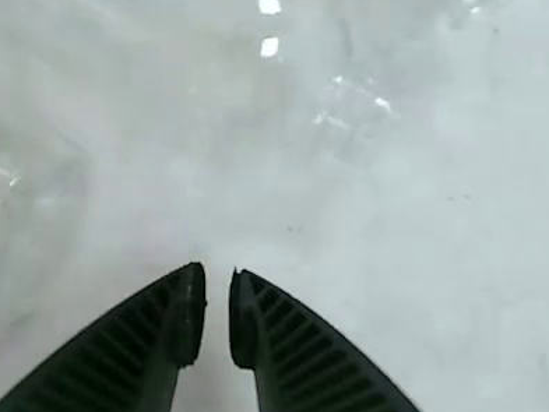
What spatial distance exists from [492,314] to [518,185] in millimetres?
34

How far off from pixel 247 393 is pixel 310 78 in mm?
83

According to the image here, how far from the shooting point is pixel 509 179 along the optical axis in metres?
0.164

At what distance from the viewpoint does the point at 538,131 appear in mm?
165

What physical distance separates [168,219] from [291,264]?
3.5 centimetres

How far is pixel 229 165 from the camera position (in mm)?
168

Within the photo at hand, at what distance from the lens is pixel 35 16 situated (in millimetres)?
172

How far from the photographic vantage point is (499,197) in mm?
163

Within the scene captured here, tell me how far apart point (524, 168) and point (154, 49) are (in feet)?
0.335

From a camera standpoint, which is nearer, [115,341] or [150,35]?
[115,341]

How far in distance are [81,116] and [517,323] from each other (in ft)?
0.409

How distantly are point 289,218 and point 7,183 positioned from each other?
0.247ft

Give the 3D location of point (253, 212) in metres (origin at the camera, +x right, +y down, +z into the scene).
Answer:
(-0.006, 0.002, 0.165)

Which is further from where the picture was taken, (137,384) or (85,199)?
(85,199)

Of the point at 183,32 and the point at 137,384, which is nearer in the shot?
the point at 137,384

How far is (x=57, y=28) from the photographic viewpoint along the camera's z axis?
0.564 ft

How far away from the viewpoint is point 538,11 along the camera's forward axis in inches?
6.68

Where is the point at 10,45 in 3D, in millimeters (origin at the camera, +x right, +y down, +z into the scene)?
(-72, -44, 171)

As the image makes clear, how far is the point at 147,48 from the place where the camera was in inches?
6.76

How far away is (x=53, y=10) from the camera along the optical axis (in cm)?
17.3

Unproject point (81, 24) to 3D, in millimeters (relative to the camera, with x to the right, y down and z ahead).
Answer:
(-53, -50, 172)
